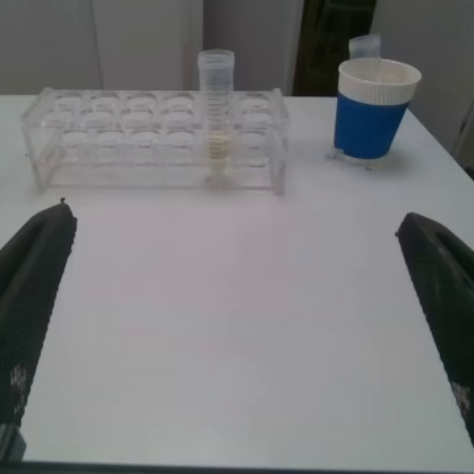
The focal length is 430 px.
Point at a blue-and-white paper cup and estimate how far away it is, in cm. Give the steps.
Location: (383, 87)
Opposite edges: (373, 164), (380, 60)
Apparent span = √((380 - 373)² + (164 - 60)²) = 104 px
True span ≈ 10.5 cm
Distance from the camera = focal length · true span / apparent span = 430 · 10.5 / 104 = 43.4 cm
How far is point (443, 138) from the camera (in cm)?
157.2
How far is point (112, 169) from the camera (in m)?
0.423
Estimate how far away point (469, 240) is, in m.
0.360
